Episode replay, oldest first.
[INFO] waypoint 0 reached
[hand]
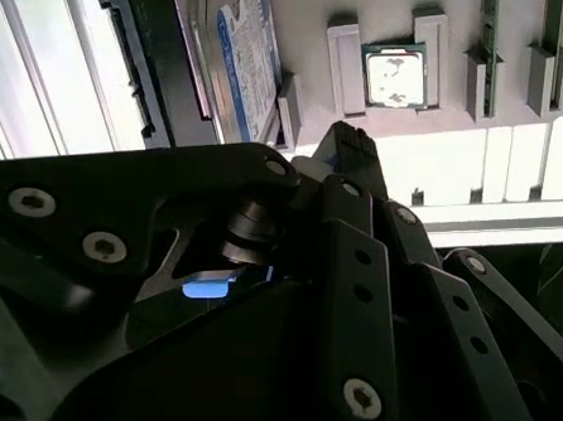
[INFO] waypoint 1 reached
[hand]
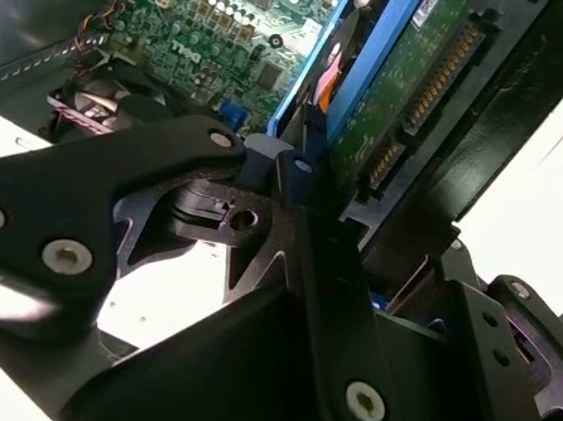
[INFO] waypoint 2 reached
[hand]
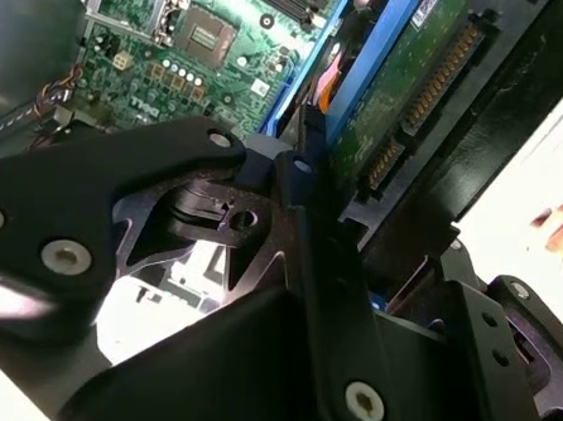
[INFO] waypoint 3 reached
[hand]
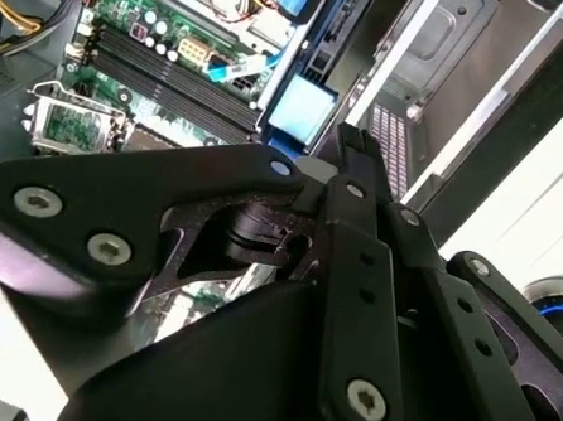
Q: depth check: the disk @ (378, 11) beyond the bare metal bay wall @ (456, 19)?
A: No.
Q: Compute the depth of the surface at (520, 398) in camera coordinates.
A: 7.8cm.
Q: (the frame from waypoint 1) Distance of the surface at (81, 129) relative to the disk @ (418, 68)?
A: 25.1cm.
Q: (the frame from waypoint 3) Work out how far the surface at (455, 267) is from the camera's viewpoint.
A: 12.2cm.
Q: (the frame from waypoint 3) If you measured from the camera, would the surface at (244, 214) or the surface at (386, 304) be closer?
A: The surface at (386, 304).
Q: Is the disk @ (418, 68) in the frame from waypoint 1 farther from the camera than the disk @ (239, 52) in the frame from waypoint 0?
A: No.
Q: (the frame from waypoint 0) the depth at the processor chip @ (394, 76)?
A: 28.0cm.
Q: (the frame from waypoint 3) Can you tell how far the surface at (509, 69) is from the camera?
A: 18.3cm.
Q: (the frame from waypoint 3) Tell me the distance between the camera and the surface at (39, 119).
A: 38.6cm.
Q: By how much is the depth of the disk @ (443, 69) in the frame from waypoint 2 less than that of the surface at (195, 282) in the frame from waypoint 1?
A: 46.8cm.
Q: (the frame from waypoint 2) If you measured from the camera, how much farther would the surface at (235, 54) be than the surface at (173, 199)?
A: 29.8cm.
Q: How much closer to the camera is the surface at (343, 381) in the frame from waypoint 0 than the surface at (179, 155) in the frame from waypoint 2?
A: 3.3cm.
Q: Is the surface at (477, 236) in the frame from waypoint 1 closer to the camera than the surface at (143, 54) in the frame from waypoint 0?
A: No.
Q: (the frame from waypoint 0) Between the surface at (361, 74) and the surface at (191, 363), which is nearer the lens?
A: The surface at (191, 363).
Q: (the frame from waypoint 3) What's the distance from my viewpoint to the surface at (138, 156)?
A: 9.5cm.
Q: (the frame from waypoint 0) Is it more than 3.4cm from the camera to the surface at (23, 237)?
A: Yes.
